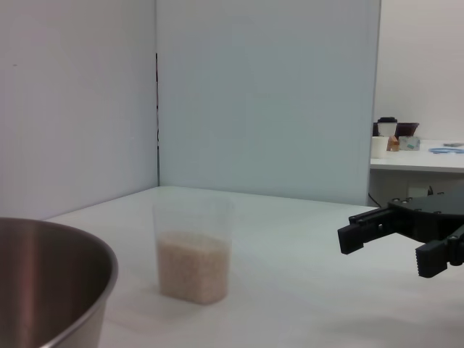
(1) open gripper how much for the pale beige rice at x=194, y=264, in cm?
Solution: 5.9
